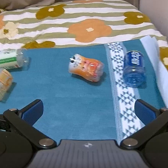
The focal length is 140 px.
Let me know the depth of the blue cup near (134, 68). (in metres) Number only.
0.347

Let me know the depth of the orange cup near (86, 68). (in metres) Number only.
0.367

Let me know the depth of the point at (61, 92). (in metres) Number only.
0.389

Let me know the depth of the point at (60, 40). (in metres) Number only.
0.842

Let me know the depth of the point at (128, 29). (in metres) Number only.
0.853

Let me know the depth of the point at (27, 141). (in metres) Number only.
0.059

